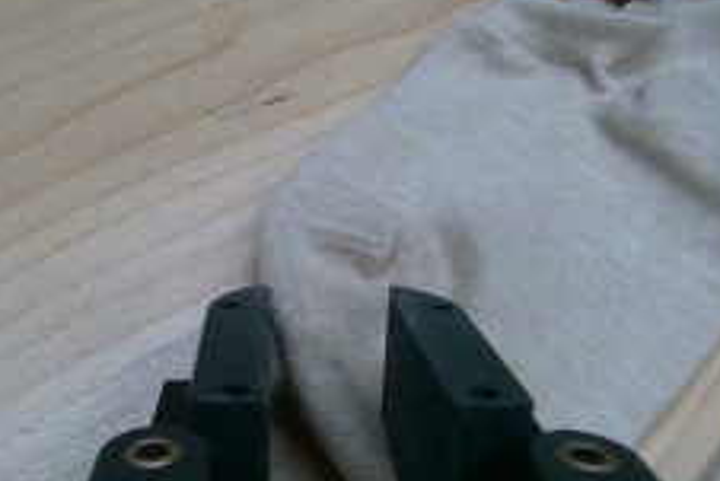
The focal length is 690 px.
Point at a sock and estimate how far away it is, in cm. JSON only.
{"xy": [581, 179], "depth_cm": 13.3}
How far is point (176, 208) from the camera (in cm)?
13.2
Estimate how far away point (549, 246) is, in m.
0.119
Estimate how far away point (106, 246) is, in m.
0.126
